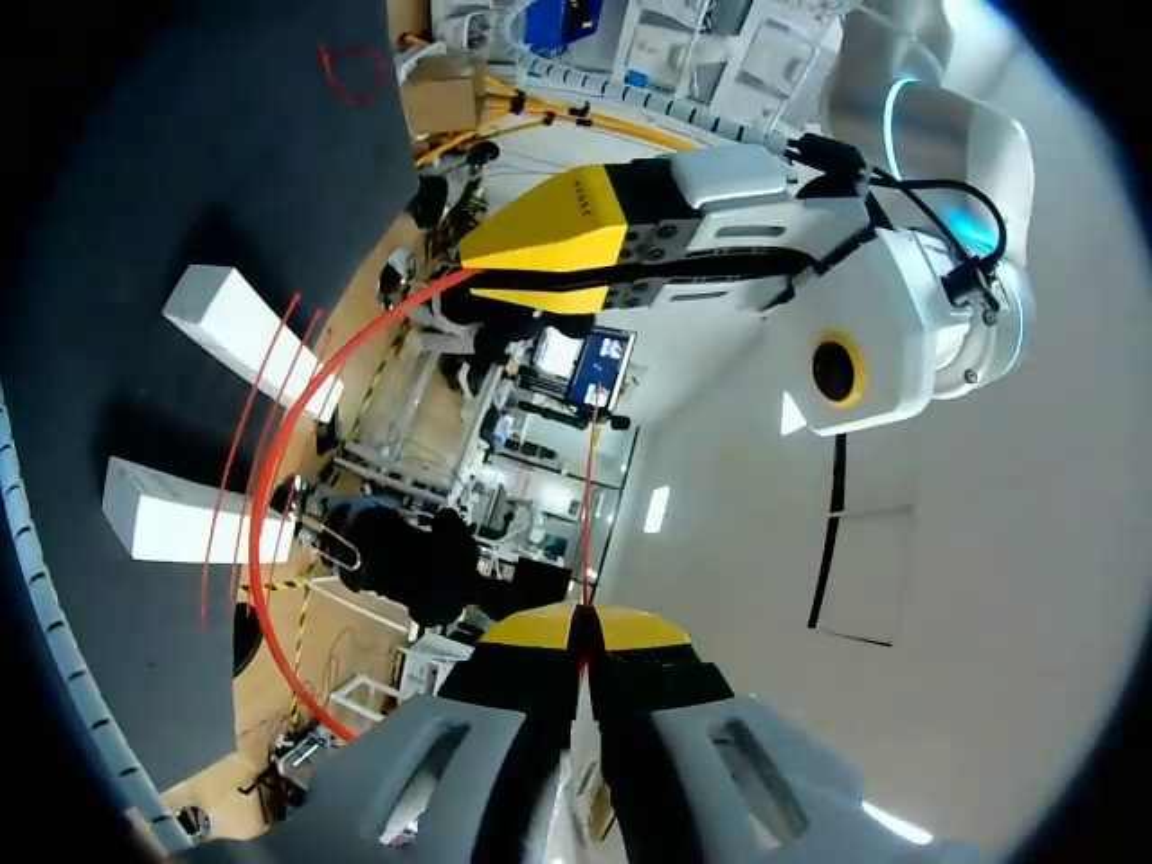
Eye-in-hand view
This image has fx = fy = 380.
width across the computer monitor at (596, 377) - 13 in
